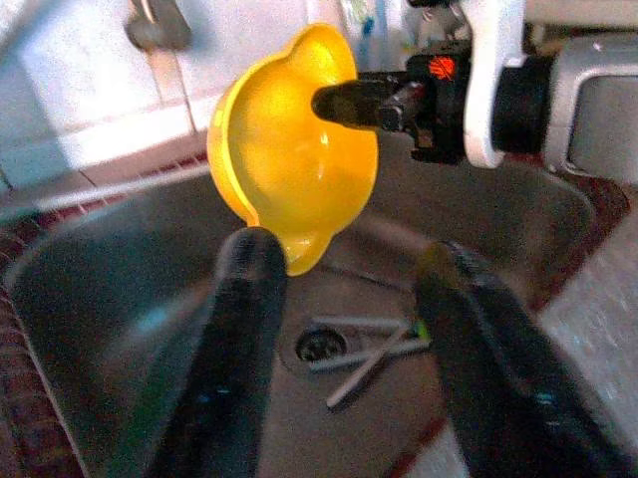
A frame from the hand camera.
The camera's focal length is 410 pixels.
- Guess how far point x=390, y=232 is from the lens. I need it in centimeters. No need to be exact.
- Point x=390, y=232 sits about 53 centimetres away.
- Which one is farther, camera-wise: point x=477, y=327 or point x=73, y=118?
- It's point x=73, y=118.
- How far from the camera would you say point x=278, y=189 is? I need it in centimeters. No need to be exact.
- The camera is 29 centimetres from point x=278, y=189.
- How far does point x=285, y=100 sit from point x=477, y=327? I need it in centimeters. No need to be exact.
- Close to 24 centimetres.
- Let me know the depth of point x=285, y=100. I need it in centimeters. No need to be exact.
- Roughly 28 centimetres from the viewpoint.
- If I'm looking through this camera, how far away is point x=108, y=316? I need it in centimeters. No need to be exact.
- About 38 centimetres from the camera.
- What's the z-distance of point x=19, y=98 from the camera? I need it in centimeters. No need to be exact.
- About 35 centimetres.
